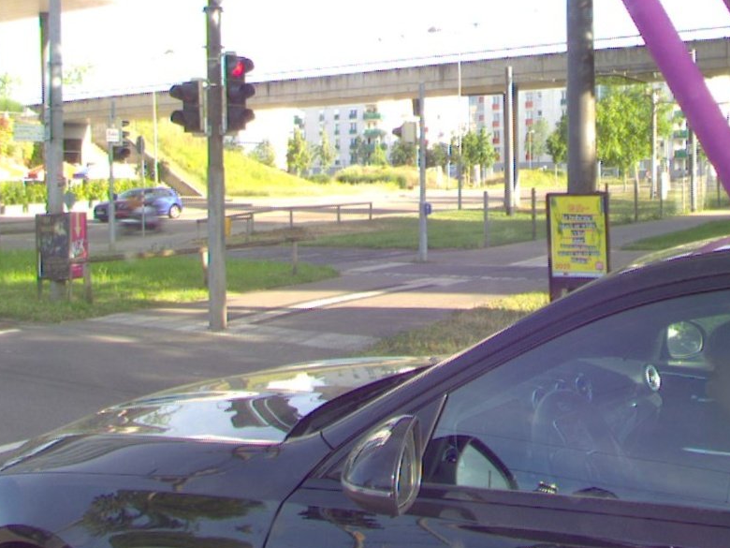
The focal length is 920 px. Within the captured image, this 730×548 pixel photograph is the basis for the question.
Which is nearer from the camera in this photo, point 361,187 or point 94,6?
point 94,6

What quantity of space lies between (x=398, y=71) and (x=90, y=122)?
28.2m

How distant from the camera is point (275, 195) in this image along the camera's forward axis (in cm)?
6419

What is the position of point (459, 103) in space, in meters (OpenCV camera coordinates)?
(4.62, -7.90, 43.57)

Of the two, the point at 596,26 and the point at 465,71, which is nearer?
the point at 596,26

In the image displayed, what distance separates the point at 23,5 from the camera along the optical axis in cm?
4811

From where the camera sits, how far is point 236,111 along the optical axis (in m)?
10.0

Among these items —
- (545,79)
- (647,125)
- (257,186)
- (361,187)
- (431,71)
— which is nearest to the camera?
(545,79)

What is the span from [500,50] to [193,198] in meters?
25.7

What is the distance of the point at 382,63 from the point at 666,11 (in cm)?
3027

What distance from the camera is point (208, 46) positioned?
10205 mm

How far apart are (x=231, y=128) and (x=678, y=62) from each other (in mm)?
12079

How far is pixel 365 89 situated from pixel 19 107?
29473 millimetres

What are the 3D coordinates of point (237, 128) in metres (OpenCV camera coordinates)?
(-1.40, -1.55, 10.18)

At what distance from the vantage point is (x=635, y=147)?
57970 mm

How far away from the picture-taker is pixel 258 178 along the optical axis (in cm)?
7401

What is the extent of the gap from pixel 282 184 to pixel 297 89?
22.4 metres

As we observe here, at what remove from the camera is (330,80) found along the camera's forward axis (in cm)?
5014

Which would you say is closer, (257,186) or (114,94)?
(114,94)

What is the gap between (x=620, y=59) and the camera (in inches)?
1601

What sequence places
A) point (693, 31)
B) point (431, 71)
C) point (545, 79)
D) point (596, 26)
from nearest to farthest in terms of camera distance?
1. point (596, 26)
2. point (693, 31)
3. point (545, 79)
4. point (431, 71)

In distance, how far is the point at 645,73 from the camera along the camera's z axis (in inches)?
1557

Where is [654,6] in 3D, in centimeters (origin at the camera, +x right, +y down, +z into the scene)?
(621, -549, 1893)
